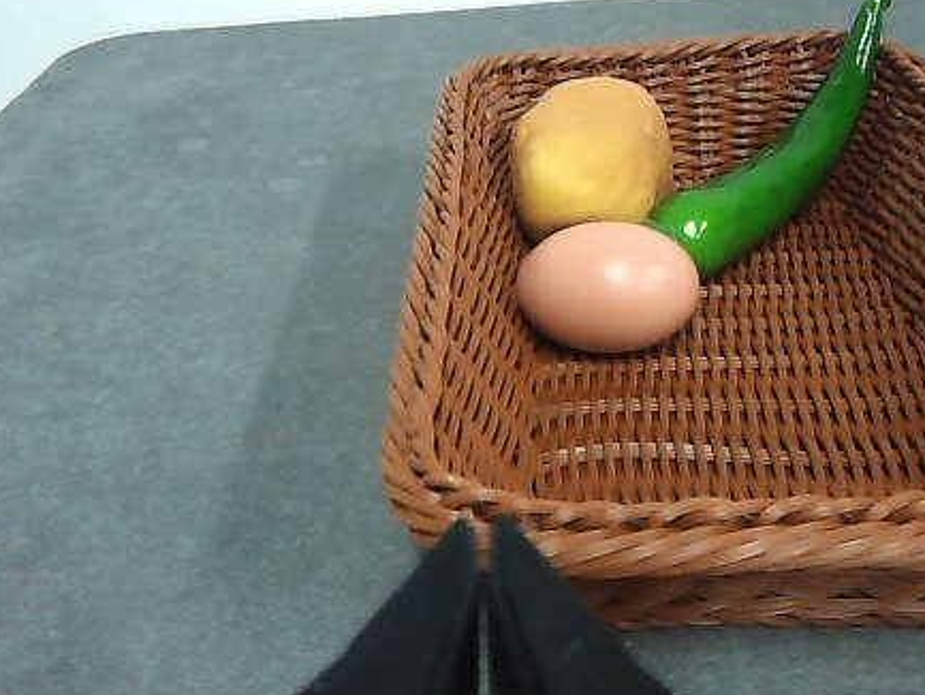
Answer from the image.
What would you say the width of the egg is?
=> 4.2cm.
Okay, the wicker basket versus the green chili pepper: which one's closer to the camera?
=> The wicker basket.
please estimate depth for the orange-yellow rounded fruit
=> 34.5cm.
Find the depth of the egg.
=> 30.5cm.
